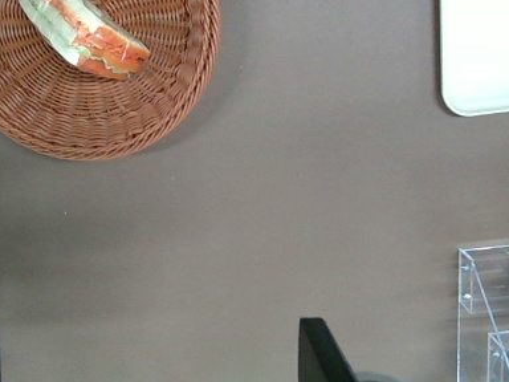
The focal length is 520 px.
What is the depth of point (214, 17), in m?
0.54
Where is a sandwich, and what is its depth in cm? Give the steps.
Location: (84, 25)
Edge pixels: (56, 51), (94, 5)
Size in pixels = sqrt((94 - 56)^2 + (51 - 5)^2) = 60 px
Physical size: about 5.7 cm
Distance from the camera = focal length * physical size / size in pixels = 520 * 5.7 / 60 = 49.4 cm
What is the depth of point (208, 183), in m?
0.63
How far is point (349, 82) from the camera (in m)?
0.60
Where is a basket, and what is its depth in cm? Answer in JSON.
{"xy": [143, 85], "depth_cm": 58.5}
